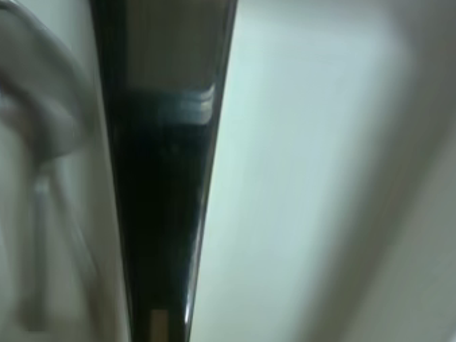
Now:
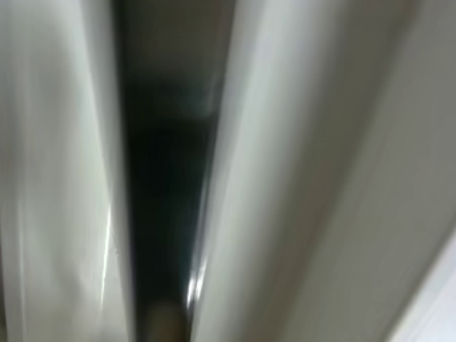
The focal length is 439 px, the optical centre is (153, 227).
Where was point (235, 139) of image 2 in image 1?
[296, 223]
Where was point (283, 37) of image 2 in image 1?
[338, 155]
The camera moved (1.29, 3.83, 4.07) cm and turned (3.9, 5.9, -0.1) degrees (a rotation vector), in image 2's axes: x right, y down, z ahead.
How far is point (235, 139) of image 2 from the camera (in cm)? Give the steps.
Match in image 1: (296, 223)
Lens distortion: small
Without the rotation = (296, 223) rotated by (-3.9, -5.9, 0.1) degrees = (248, 253)
Parallax in y = 253 - 139 = 114 px
Pixels from centre = 253 - 227 = 26 px
Depth = (focal length · move down - pixels from centre · move ahead) / parallax = (439 · 3.83 - 26 · 4.07) / 114 = (1681.37 - 105.82) / 114 = 1575.55 / 114 = 13.8 cm
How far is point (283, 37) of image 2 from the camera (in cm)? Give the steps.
Match in image 1: (338, 155)
Lens distortion: small
Without the rotation = (338, 155) rotated by (-3.9, -5.9, 0.1) degrees = (286, 188)
Parallax in y = 188 - 37 = 151 px
Pixels from centre = 188 - 227 = -39 px
Depth = (focal length · move down - pixels from centre · move ahead) / parallax = (439 · 3.83 - (-39) · 4.07) / 151 = (1681.37 - (-158.73)) / 151 = 1840.1 / 151 = 12.2 cm
